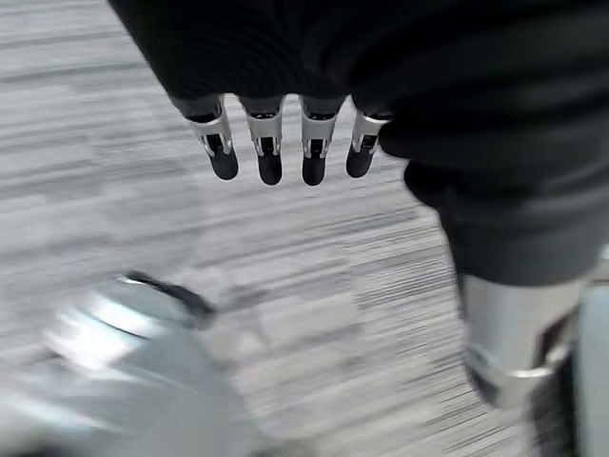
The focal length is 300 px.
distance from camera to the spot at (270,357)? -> 0.567 meters
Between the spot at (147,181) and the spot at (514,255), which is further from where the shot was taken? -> The spot at (147,181)
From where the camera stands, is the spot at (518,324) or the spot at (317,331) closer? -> The spot at (518,324)
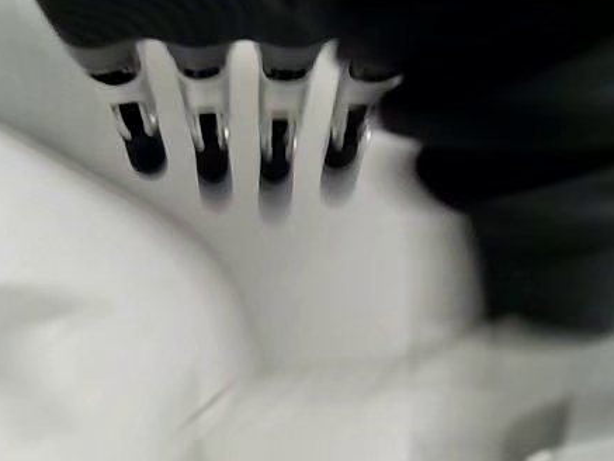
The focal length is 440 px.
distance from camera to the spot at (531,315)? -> 0.179 meters
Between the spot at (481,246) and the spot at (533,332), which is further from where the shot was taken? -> The spot at (533,332)
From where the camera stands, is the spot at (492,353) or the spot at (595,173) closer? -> The spot at (595,173)
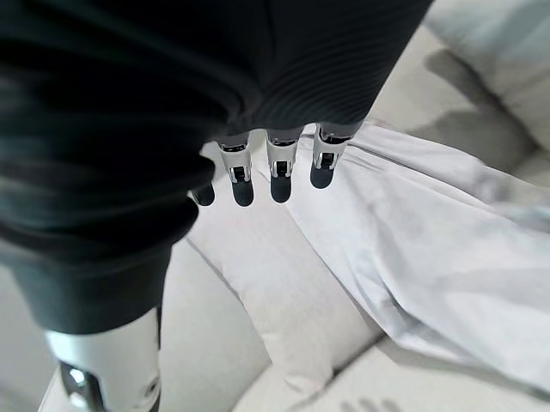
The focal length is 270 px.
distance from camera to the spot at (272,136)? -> 0.139 meters
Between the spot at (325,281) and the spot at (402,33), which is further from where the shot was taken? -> The spot at (325,281)
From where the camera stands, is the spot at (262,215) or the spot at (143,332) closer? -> The spot at (143,332)
